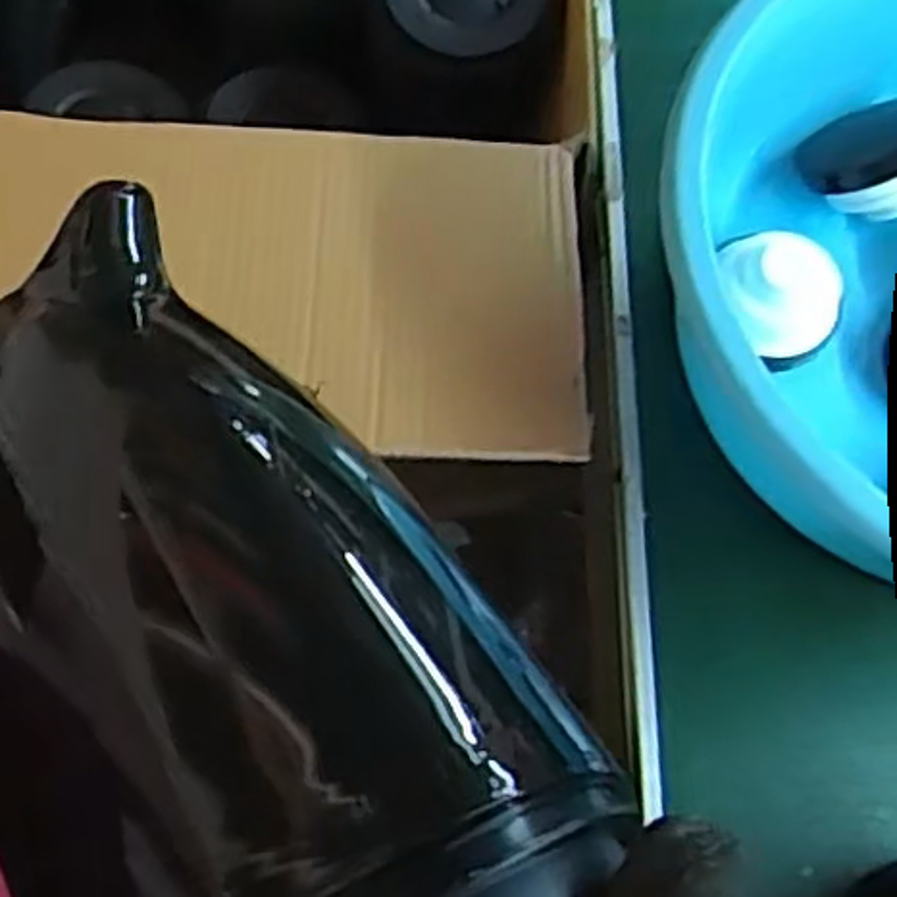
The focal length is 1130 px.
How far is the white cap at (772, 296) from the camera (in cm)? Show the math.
Opposite edges: (779, 231), (779, 361)
Actual span ≈ 7.0 cm
Span in pixels = 361 - 231 = 130 px
Depth = focal length × actual span / span in pixels = 1130 × 7.0 / 130 = 60.8 cm
